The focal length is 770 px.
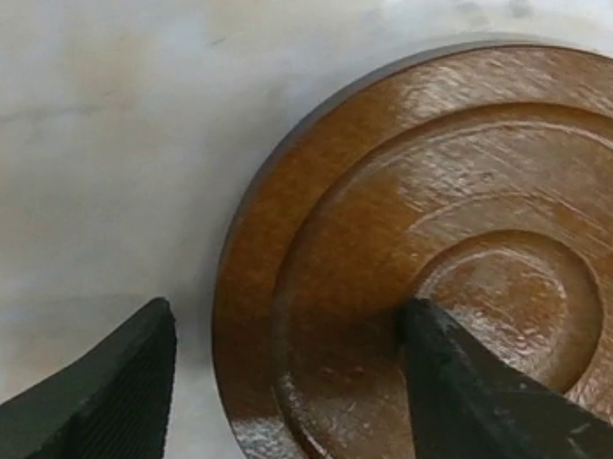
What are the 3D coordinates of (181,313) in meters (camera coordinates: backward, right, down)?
(-0.153, -0.025, 0.017)

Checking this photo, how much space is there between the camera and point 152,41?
0.450ft

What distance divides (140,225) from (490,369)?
2.90 inches

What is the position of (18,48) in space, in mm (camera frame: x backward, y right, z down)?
(-136, -52, -33)

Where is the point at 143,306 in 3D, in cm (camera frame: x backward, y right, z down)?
(-13.9, -3.0, 1.4)

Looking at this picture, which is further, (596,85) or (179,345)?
(179,345)

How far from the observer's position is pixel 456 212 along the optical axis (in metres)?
0.14

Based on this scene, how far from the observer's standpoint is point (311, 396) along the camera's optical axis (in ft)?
0.48

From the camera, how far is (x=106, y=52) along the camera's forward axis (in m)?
0.14

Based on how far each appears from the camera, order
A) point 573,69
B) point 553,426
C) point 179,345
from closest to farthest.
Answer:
point 553,426
point 573,69
point 179,345

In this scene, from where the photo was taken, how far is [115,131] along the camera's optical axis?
142mm

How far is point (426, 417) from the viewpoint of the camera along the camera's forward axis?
0.12 m

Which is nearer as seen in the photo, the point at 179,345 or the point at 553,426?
the point at 553,426

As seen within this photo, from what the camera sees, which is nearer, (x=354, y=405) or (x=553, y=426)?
(x=553, y=426)

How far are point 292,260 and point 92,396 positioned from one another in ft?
0.18

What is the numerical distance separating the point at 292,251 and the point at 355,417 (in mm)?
36

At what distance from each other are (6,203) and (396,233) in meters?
0.07

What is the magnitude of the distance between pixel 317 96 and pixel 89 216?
0.162ft

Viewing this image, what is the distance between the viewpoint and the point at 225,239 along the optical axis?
145 mm

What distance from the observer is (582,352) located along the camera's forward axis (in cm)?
14.8

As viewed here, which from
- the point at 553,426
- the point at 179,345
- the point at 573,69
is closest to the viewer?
the point at 553,426

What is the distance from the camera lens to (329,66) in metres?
0.14
